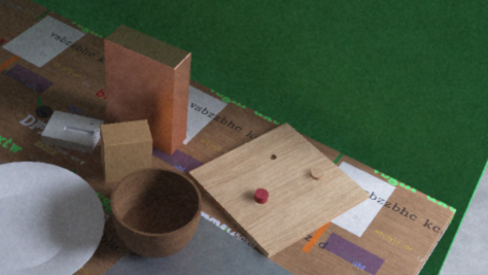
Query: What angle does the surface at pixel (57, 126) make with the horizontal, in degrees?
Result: 0 deg
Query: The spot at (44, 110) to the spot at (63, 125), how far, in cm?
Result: 6.4 centimeters
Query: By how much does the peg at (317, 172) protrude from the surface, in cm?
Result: 0.7 centimeters
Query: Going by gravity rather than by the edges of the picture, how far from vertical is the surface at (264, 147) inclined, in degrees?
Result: 90 deg
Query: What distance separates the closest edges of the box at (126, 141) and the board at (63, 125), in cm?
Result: 2.5 centimeters
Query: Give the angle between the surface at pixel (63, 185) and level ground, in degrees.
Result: 19 deg
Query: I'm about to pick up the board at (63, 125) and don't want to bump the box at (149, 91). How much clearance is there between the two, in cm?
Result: 0.8 centimeters
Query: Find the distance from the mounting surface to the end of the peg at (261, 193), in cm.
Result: 1.2 centimeters
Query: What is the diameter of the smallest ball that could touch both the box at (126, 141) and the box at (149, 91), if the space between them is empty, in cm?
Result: 2.4 centimeters
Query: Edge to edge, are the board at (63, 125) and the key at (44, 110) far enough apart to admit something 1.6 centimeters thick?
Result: No
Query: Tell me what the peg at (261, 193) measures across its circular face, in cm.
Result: 2.2 centimeters
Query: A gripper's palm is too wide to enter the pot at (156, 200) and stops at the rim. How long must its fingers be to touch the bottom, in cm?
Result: 5.9 centimeters
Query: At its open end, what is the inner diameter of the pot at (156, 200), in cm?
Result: 12.4 centimeters
